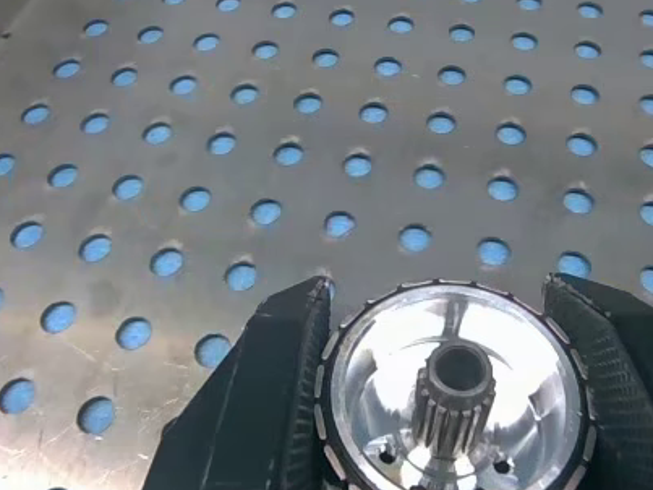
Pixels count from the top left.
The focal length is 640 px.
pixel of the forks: Can't see any forks
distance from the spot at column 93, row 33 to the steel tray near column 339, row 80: 7.1 cm
